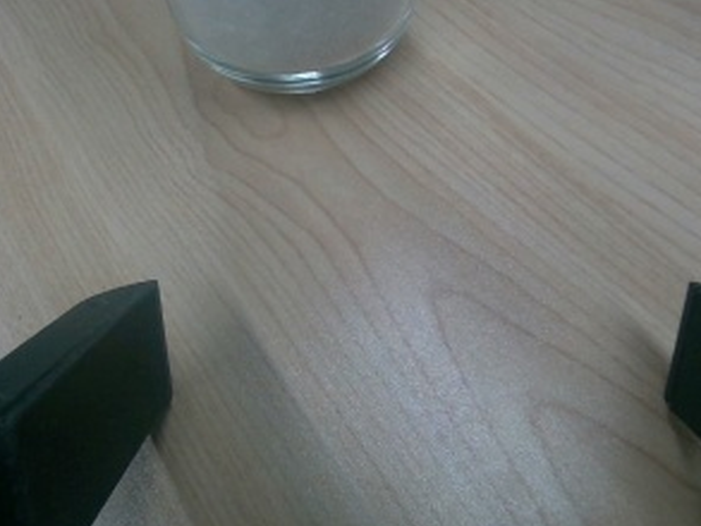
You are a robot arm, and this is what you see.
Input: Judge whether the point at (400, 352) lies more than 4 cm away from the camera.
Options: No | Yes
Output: Yes
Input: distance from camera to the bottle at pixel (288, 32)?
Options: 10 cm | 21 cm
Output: 10 cm
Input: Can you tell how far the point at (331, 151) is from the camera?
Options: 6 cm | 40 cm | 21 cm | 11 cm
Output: 11 cm
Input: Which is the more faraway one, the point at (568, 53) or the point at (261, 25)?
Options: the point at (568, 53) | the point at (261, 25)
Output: the point at (568, 53)
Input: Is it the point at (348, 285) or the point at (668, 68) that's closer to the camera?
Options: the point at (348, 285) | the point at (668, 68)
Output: the point at (348, 285)
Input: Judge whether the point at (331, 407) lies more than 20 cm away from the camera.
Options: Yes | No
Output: No
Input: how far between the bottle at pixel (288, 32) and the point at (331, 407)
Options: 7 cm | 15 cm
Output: 7 cm
